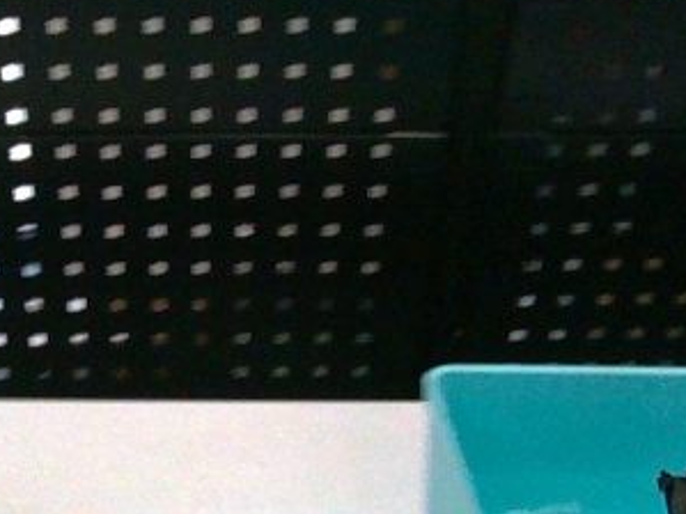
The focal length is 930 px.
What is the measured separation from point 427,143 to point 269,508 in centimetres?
38.9

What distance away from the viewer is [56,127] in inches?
28.07

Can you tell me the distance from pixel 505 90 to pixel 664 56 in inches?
4.98

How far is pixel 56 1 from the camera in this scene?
2.196 ft

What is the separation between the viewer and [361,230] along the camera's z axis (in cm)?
80.1

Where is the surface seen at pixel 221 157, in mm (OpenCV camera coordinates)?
(-99, -81, 750)

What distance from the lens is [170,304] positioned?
0.800 metres

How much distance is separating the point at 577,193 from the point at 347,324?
0.224 meters

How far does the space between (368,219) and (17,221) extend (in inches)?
11.55

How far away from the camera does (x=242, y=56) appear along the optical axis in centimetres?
71.6

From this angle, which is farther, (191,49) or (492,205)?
(492,205)

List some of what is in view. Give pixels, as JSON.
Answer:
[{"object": "tub", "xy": [581, 469]}]

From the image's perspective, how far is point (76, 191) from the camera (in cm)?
74.1

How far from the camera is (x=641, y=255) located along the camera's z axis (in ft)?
2.829

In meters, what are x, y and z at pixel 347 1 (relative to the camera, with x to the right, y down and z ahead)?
(0.002, -0.192, 0.710)

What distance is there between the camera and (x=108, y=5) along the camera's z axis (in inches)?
26.71
